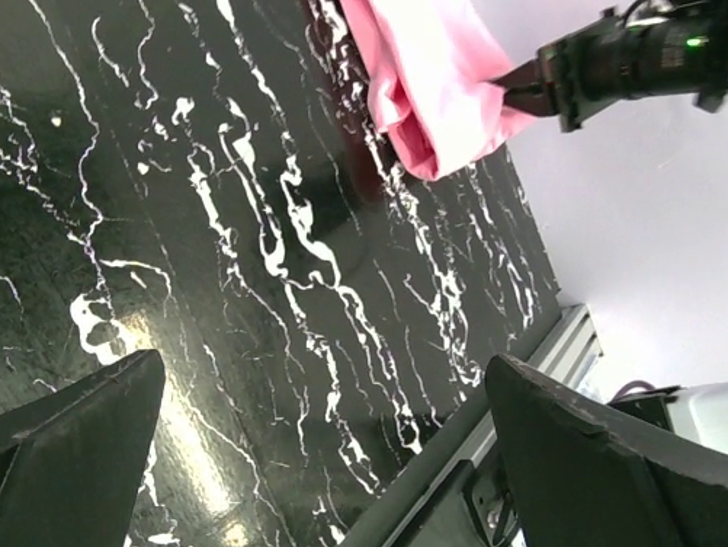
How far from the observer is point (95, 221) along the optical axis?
28.2 cm

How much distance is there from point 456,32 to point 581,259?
1.135ft

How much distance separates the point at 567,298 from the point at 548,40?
0.329 metres

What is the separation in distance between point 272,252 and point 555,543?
0.287 meters

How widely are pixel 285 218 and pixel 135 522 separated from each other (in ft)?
0.687

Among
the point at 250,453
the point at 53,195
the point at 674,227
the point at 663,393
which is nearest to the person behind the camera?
the point at 53,195

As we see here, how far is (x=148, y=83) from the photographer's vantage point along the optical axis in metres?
0.328

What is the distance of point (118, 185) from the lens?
0.297m

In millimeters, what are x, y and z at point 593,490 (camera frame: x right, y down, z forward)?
(38, 36, 94)

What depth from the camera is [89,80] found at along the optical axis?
0.981 feet

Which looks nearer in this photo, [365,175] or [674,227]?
[365,175]

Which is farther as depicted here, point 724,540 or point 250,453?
point 250,453

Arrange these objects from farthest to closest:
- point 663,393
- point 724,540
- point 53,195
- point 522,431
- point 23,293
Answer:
point 663,393 > point 53,195 > point 23,293 > point 522,431 > point 724,540

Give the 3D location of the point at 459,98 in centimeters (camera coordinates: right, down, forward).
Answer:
(8.7, -16.0, 53.1)

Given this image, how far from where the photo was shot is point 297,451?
0.345 metres

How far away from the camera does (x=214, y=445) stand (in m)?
0.302

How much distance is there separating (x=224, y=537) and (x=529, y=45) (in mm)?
641

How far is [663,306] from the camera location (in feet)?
2.386

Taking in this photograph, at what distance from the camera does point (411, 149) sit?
51.6 centimetres

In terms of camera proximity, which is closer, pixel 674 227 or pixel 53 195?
pixel 53 195

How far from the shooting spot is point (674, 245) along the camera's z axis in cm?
69.6

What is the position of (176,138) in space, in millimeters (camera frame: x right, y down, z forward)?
(-112, -80, 334)

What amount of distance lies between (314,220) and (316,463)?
0.551 feet
